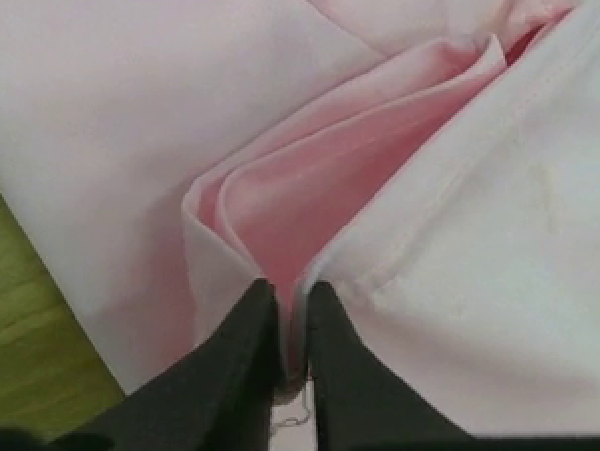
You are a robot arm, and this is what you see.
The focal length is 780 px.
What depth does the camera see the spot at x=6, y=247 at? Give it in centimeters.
About 18.1 cm.

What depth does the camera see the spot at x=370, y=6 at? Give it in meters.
About 0.195 m.

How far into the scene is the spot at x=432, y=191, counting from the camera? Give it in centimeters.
About 19.2 cm.

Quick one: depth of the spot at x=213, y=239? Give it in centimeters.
About 17.8 cm.

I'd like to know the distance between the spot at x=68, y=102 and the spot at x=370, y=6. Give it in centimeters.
About 7.7 cm.

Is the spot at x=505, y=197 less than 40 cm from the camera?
Yes.

